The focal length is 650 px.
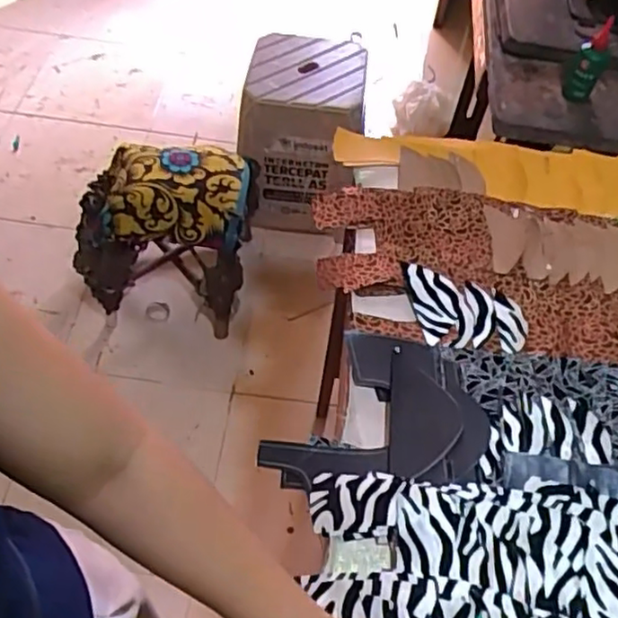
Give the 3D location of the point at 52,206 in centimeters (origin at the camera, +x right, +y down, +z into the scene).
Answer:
(-73.0, -29.3, 185.6)

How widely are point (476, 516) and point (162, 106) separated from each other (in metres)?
1.824

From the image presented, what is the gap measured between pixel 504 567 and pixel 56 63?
2.216 meters

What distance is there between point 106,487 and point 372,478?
0.285 m

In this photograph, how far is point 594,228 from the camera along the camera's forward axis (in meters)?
0.794

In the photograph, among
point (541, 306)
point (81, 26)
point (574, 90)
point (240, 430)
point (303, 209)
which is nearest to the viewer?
point (541, 306)

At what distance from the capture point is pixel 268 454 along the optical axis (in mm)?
614

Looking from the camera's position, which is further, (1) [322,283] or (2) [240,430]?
(2) [240,430]

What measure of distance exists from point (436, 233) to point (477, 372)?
0.195 m

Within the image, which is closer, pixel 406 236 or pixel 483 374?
pixel 483 374

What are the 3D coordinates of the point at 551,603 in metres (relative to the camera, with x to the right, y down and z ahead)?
(0.200, 0.243, 0.534)

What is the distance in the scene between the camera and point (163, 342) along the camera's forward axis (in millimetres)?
1600

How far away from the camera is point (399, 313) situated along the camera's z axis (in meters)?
0.718

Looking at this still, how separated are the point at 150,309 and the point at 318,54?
2.461 ft

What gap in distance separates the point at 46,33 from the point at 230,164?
139.9cm

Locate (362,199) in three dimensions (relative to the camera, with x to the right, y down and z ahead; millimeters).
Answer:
(67, -136, 809)

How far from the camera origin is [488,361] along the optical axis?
2.205 ft

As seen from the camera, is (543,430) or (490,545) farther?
(543,430)

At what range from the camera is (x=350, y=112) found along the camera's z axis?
1458mm

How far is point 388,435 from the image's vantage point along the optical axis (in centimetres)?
62.4

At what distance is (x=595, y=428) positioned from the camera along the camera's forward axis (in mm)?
638

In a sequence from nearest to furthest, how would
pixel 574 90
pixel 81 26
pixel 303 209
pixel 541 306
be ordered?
1. pixel 541 306
2. pixel 574 90
3. pixel 303 209
4. pixel 81 26

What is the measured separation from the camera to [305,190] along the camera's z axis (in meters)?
1.642
